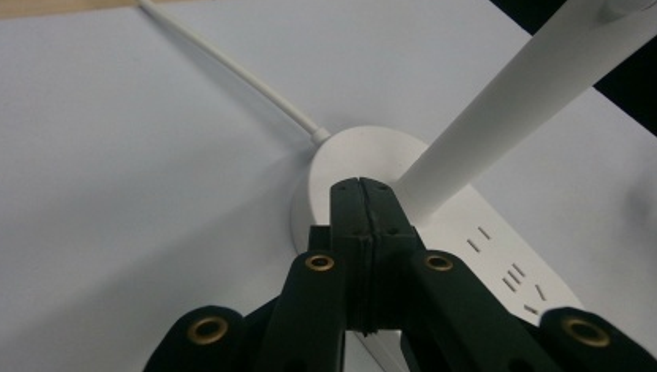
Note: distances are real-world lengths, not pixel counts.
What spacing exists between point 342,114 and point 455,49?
0.626 ft

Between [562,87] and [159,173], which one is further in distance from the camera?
[159,173]

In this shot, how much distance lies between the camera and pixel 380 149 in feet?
0.595

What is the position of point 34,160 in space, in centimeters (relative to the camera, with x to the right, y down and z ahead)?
(-12.6, -1.1, 14.5)

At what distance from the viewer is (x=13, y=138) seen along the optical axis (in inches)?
5.78

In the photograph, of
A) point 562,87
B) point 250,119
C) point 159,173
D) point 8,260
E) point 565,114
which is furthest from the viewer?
point 565,114

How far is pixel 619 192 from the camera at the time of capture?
319mm

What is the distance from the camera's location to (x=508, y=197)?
25.3 centimetres

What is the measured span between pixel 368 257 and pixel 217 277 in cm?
9.1

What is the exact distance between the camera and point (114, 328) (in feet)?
0.408

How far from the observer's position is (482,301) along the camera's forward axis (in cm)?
6.1

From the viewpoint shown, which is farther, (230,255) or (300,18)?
(300,18)

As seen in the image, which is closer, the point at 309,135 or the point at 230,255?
the point at 230,255

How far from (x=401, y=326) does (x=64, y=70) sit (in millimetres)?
201

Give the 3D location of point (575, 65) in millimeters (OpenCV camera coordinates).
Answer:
(67, -33, 92)

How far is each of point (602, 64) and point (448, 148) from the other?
51mm

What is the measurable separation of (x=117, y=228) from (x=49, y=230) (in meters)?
0.023

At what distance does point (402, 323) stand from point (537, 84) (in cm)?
7.8

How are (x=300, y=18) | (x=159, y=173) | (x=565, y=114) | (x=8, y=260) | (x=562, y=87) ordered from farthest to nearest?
(x=565, y=114) > (x=300, y=18) > (x=159, y=173) > (x=8, y=260) > (x=562, y=87)

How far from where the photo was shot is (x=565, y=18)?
90mm

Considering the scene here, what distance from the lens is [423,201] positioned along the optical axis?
0.150m

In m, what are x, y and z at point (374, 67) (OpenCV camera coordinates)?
(0.037, -0.096, 0.279)

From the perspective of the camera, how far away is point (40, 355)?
0.372ft
